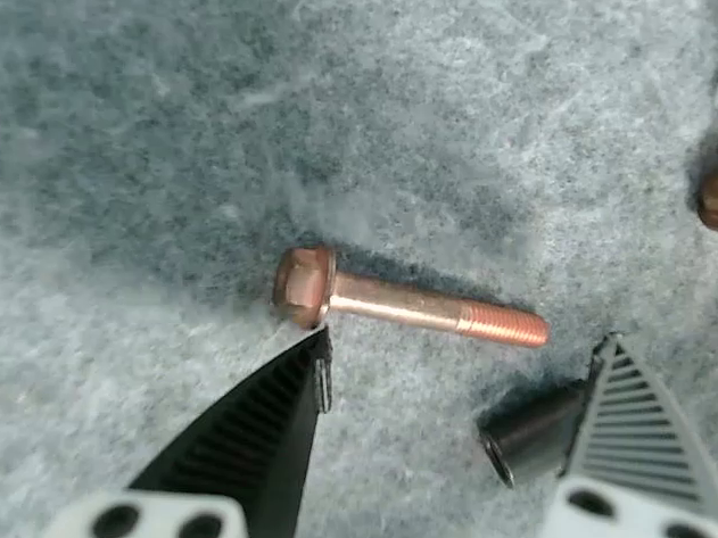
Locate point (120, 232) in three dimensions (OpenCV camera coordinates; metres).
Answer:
(-0.055, -0.008, 0.118)

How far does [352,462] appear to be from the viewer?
0.144 m

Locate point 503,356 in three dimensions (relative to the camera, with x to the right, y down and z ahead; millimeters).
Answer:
(41, 25, 147)

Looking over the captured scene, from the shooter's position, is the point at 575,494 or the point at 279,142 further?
the point at 279,142

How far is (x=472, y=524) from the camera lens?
0.158 m

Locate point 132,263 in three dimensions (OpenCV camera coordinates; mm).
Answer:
(-53, -1, 120)

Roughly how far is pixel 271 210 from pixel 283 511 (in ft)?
0.217

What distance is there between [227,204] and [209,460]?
5.9cm

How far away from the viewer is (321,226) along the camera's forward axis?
127mm

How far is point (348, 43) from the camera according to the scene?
120 mm

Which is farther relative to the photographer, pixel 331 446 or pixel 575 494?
pixel 331 446

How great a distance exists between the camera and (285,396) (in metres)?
0.108

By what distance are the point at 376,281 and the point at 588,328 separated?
69mm

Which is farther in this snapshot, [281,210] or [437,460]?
[437,460]

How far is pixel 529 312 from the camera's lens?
0.144 m

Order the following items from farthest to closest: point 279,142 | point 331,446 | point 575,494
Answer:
point 331,446
point 279,142
point 575,494

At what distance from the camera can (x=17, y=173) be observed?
11.1cm

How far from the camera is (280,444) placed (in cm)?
9.4

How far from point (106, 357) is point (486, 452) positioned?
10.6 centimetres

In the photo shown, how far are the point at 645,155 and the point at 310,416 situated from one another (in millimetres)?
114

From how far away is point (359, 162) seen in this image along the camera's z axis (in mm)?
126

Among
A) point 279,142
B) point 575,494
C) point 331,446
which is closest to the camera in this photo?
point 575,494

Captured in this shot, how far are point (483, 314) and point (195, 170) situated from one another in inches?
3.17
